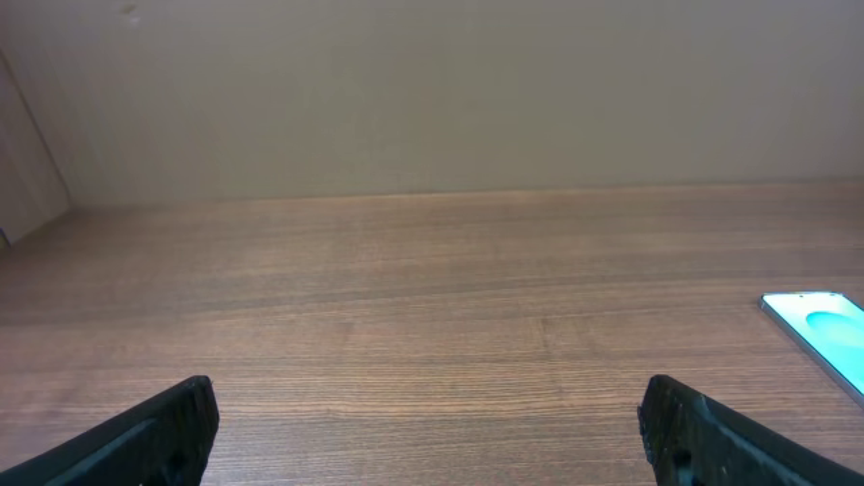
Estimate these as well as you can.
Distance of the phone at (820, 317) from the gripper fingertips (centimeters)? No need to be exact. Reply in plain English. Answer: About 41 cm straight-line.
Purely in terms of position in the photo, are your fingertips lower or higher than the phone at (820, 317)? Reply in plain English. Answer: The fingertips are lower in the photo.
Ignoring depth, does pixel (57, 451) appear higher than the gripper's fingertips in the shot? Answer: No.
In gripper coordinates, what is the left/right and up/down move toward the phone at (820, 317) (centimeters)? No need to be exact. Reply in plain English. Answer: Move the gripper 32 cm right and 14 cm down.
